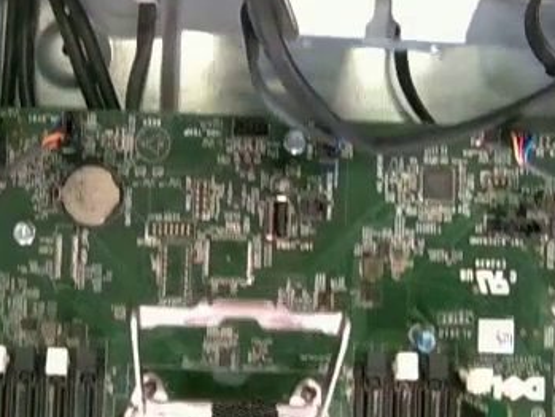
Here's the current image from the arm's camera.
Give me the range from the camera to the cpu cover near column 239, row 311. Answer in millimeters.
225

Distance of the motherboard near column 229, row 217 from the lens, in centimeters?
22.4

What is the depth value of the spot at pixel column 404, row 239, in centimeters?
23.1

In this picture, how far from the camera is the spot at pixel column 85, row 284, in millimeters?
218

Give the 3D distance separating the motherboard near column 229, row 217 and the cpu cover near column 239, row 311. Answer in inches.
1.3

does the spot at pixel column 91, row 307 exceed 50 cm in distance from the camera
no

